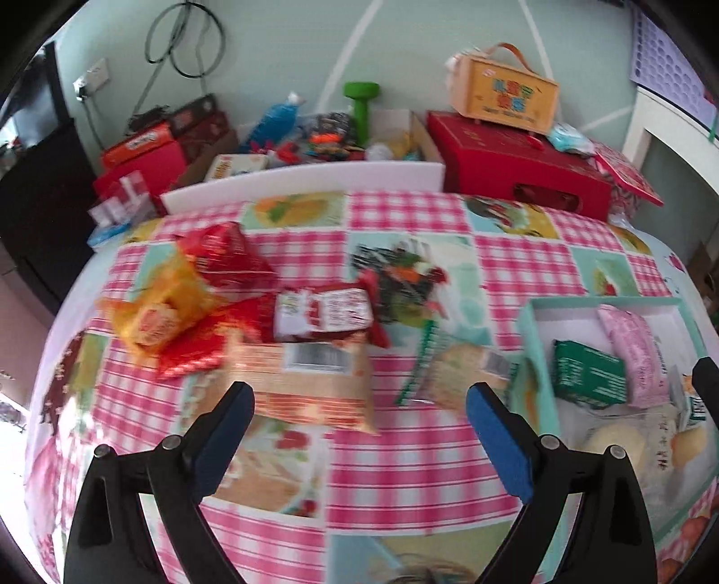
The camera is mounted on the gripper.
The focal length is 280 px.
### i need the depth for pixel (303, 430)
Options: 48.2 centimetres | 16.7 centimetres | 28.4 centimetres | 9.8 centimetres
16.7 centimetres

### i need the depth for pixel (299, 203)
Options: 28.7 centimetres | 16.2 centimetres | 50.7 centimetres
28.7 centimetres

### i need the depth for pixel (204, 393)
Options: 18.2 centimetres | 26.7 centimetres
18.2 centimetres

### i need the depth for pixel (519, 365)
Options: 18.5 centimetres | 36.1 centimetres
18.5 centimetres

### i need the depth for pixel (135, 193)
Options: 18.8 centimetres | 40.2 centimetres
40.2 centimetres

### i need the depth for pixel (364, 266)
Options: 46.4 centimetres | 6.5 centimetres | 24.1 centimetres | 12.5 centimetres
24.1 centimetres

